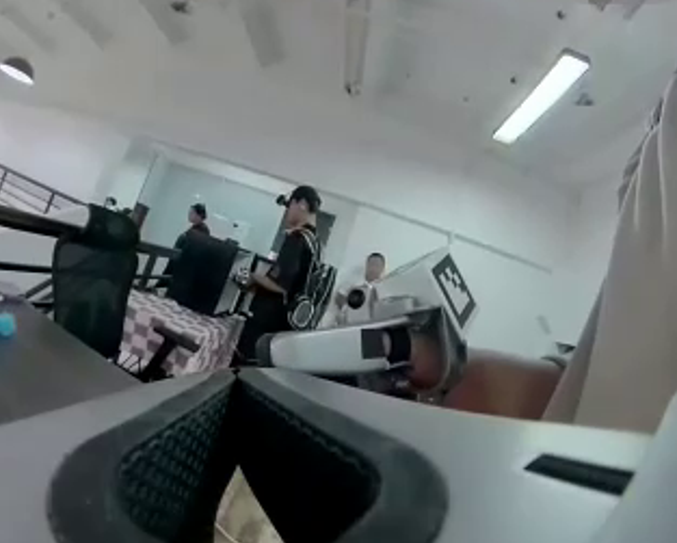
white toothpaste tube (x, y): not in frame
